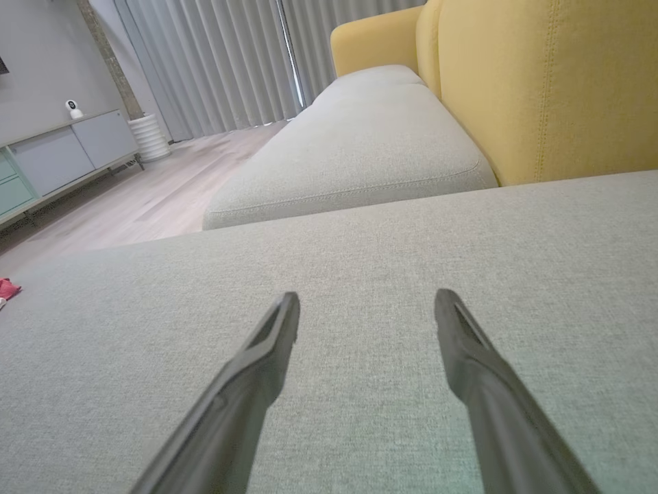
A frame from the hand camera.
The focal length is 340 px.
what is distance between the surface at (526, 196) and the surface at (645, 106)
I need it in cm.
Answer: 24.2
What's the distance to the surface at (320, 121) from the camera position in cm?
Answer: 98.8
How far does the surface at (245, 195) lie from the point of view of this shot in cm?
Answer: 65.5
